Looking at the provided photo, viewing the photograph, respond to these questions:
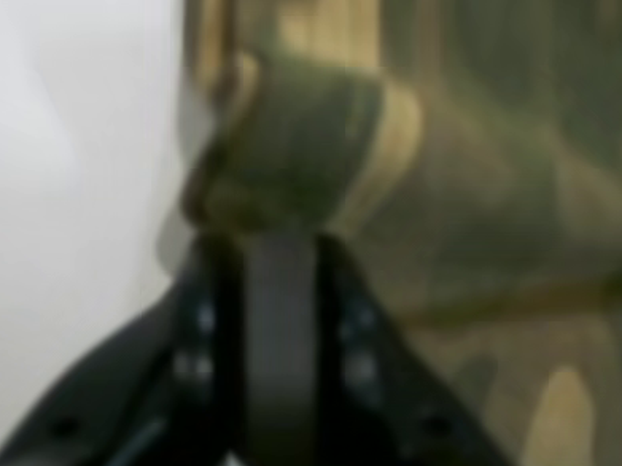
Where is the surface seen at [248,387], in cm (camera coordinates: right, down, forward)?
(-0.7, 1.8, 9.9)

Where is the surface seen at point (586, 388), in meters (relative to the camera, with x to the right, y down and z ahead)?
(0.047, 0.027, 0.150)

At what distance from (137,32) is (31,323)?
48 millimetres

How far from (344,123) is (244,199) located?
20mm

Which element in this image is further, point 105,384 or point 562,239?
point 562,239

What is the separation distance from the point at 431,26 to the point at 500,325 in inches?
2.08

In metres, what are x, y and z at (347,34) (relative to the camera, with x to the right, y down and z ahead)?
(0.006, -0.033, 0.151)

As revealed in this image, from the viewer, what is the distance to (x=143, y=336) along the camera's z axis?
0.10 meters

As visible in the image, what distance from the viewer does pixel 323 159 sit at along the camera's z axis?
0.467 ft

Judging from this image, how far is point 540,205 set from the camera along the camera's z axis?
15.2cm

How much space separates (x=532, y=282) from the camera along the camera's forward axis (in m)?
0.15

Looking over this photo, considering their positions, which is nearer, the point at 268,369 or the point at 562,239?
the point at 268,369

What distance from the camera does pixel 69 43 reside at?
137 mm

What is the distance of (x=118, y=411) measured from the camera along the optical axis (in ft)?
0.28

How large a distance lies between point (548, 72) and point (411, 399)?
0.09m

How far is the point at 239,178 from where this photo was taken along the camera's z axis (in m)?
0.14

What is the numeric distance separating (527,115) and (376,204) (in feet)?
0.11

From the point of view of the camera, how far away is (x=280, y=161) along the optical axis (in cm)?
14.0

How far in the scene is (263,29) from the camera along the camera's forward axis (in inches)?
5.77

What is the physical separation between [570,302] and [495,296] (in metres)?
0.01

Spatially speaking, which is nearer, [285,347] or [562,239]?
[285,347]
